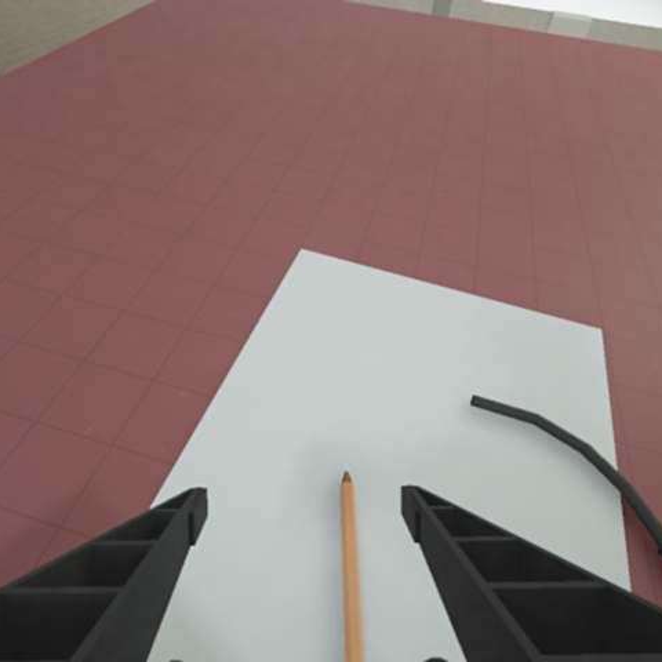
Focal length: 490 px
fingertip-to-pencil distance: 7.6 centimetres.
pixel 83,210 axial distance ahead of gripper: 24.3 centimetres.
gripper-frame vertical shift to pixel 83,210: Up by 13.3 centimetres.
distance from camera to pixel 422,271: 36.7 centimetres.
